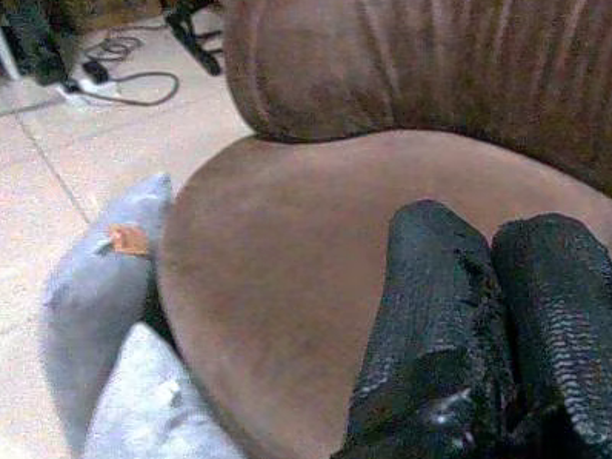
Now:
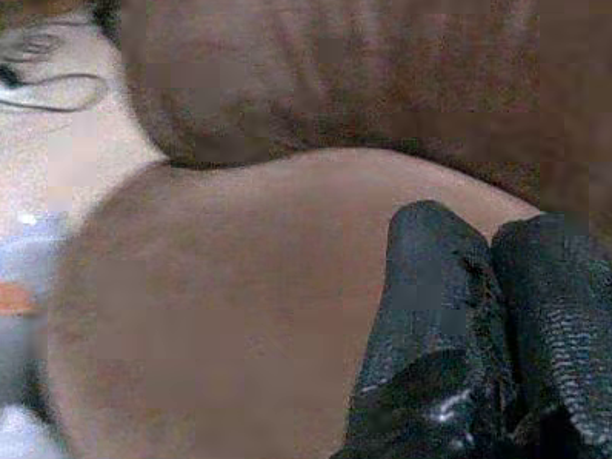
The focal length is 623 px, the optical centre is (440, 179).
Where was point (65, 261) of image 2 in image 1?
[175, 211]
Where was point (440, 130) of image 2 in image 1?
[500, 114]
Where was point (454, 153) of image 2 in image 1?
[512, 135]
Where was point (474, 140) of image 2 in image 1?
[531, 124]
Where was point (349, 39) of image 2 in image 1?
[423, 30]
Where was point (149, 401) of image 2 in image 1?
[255, 320]
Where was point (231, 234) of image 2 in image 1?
[317, 194]
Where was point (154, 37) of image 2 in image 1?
[256, 24]
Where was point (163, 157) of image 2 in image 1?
[253, 133]
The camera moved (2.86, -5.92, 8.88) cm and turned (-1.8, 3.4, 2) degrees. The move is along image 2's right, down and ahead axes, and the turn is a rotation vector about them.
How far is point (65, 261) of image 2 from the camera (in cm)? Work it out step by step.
Same point in image 1: (175, 211)
Lens distortion: small
With the camera's turn undone = (175, 211) rotated by (1.8, -3.4, -2) degrees = (132, 202)
Parallax in x = 132 - 65 = 67 px
Pixels from centre = 132 - 440 = -308 px
Depth = (focal length * move right - pixels from centre * move ahead) / parallax = (623 * 2.86 - (-308) * 8.88) / 67 = (1781.78 - (-2735.04)) / 67 = 4516.82 / 67 = 67.4 cm
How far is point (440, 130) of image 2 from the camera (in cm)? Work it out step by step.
Same point in image 1: (500, 114)
Lens distortion: small
With the camera's turn undone = (500, 114) rotated by (1.8, -3.4, -2) degrees = (460, 93)
Parallax in y = 93 - 130 = -37 px
Pixels from centre = 93 - 179 = -86 px
Depth = (focal length * move down - pixels from centre * move ahead) / parallax = (623 * (-5.92) - (-86) * 8.88) / (-37) = (-3688.16 - (-763.68)) / (-37) = -2924.48 / (-37) = 79.0 cm
